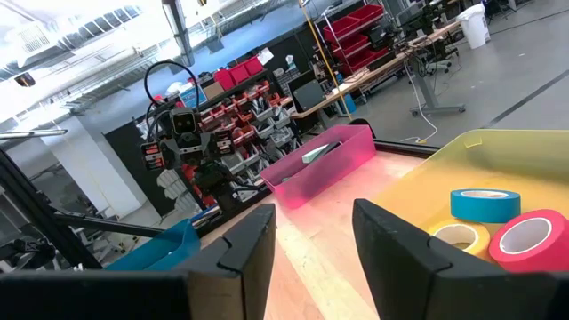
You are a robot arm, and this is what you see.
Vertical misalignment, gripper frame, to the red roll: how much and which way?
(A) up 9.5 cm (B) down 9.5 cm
B
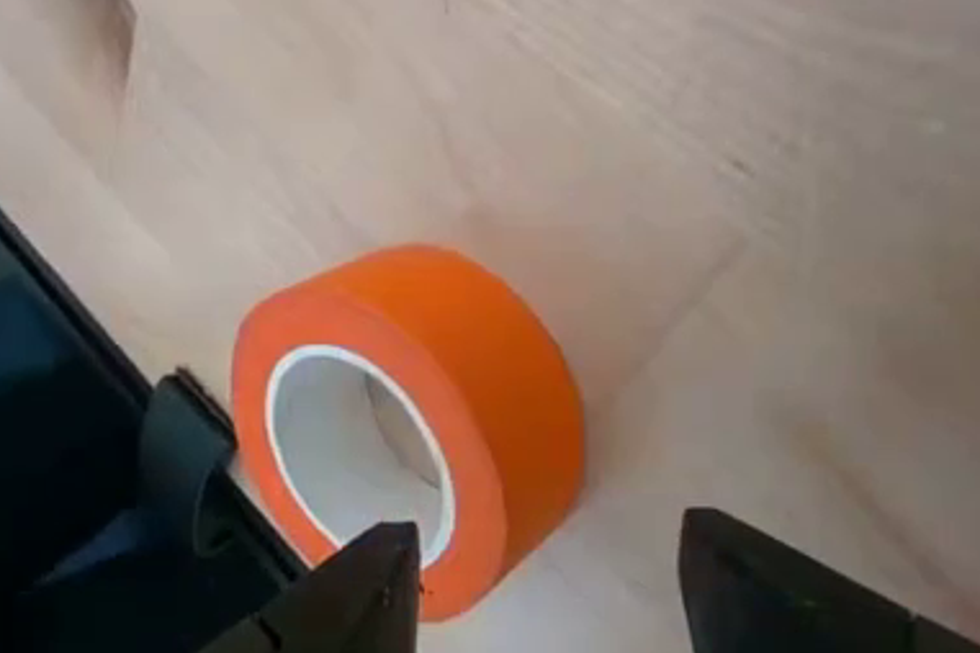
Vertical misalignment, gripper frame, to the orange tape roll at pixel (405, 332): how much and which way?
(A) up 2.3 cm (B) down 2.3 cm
A
